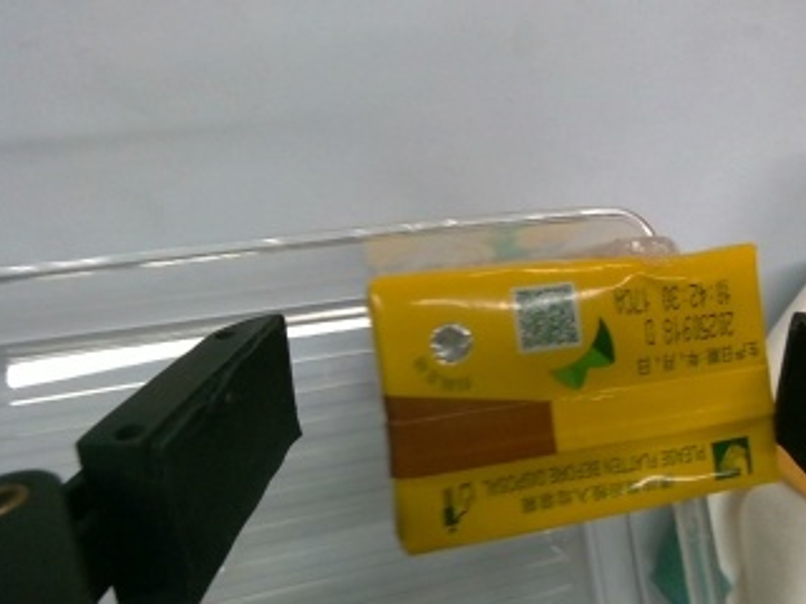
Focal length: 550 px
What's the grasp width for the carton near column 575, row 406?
approx. 2.5 inches
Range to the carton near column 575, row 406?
approx. 3.9 inches
